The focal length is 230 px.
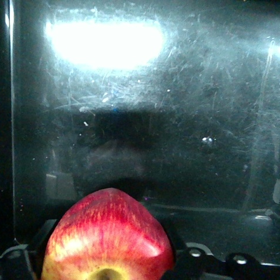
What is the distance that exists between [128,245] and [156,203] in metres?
0.077

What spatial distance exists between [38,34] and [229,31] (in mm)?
132

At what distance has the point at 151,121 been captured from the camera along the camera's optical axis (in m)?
0.172

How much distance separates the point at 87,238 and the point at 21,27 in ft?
0.467

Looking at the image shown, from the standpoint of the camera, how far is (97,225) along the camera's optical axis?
0.118m

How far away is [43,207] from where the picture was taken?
18.1 centimetres

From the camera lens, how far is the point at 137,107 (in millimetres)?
168

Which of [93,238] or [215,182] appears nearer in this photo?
[93,238]

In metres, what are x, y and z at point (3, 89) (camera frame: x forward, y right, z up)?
(0.149, -0.094, 0.035)

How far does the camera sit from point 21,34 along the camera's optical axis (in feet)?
0.491

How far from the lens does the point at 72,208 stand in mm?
142

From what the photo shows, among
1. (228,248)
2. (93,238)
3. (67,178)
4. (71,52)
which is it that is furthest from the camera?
(228,248)

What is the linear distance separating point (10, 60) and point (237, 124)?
173 mm

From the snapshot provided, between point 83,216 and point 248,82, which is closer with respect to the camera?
point 83,216

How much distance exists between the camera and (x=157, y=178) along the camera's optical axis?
7.23 inches

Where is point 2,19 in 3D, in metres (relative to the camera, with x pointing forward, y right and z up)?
(0.141, -0.090, 0.079)

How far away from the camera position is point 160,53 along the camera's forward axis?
16.0cm
